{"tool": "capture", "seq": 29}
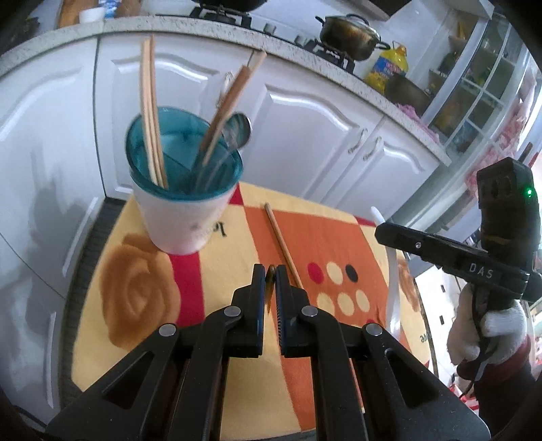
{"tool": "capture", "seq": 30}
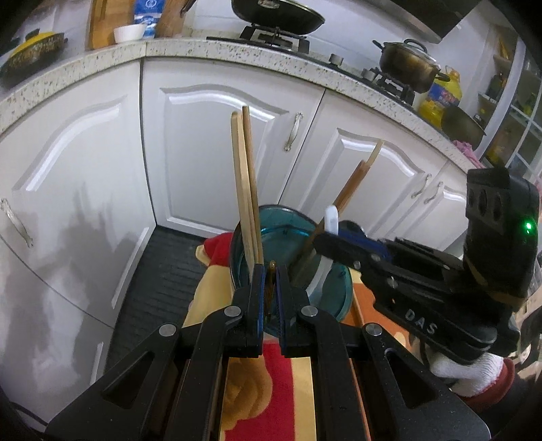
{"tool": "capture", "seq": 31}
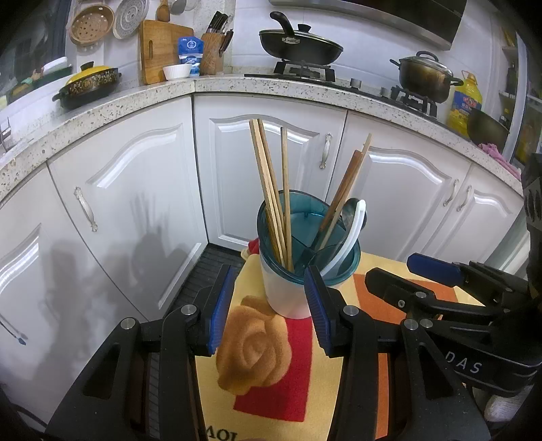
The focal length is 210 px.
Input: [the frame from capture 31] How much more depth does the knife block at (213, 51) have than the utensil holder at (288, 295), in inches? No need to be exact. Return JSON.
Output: {"result_in": 17}
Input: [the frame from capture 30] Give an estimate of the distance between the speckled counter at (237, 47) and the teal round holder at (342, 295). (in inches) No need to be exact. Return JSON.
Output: {"result_in": 18}
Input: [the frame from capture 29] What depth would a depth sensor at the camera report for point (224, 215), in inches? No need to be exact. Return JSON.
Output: {"result_in": 12}
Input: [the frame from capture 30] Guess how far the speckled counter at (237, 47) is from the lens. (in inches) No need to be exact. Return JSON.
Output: {"result_in": 12}
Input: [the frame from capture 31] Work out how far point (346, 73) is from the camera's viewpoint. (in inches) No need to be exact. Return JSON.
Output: {"result_in": 31}
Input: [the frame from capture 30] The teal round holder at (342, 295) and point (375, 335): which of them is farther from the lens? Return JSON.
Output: {"result": "teal round holder at (342, 295)"}
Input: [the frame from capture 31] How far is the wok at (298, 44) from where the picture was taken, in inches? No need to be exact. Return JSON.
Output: {"result_in": 19}
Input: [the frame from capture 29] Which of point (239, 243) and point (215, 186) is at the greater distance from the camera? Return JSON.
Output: {"result": "point (239, 243)"}
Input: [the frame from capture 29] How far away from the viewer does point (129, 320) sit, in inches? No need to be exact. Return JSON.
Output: {"result_in": 7}
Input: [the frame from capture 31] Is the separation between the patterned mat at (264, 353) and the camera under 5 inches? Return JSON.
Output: {"result": false}
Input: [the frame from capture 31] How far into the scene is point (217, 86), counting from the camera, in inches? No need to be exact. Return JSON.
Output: {"result_in": 19}
